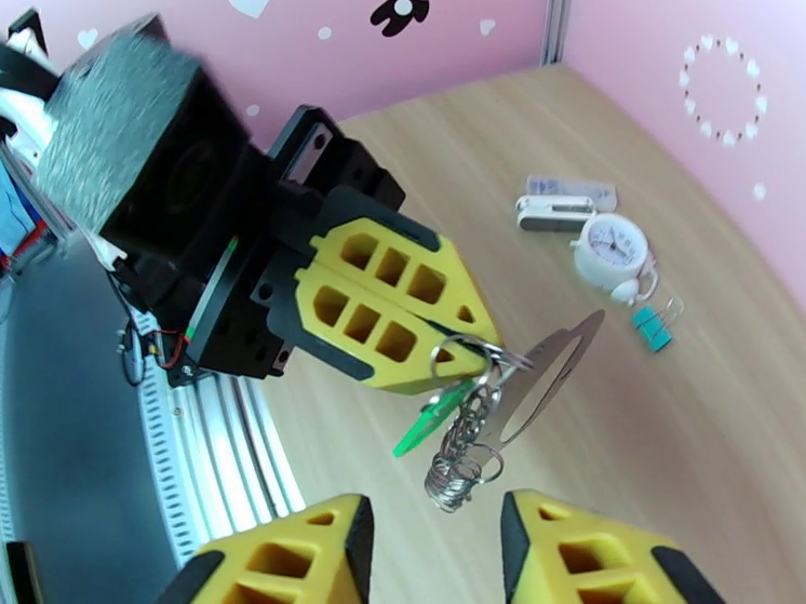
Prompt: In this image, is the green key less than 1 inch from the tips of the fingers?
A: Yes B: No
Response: B

